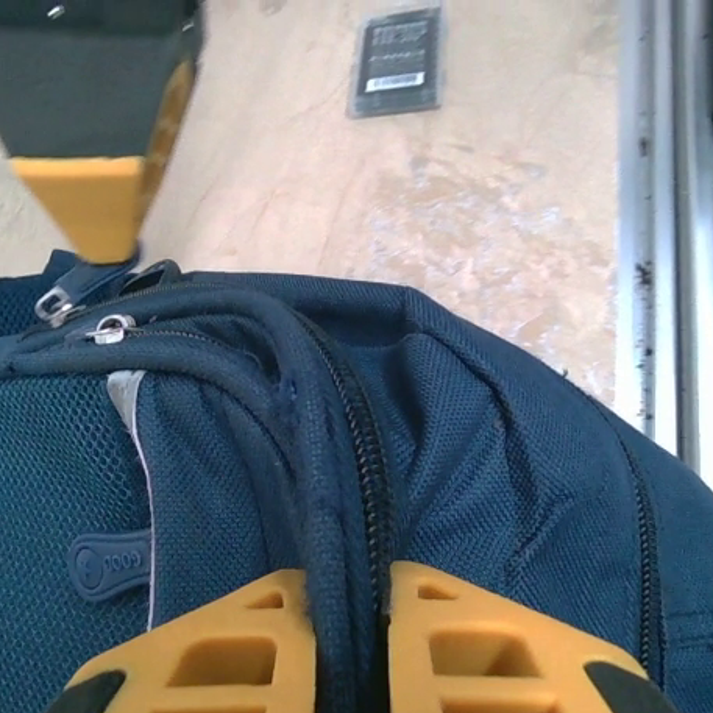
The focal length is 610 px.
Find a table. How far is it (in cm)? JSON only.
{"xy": [506, 202], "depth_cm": 32.1}
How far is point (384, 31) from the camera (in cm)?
39.5
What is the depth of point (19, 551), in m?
0.146
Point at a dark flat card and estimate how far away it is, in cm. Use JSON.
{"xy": [397, 63], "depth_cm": 37.7}
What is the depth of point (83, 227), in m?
0.183
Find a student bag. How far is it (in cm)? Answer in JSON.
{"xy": [506, 484], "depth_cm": 13.9}
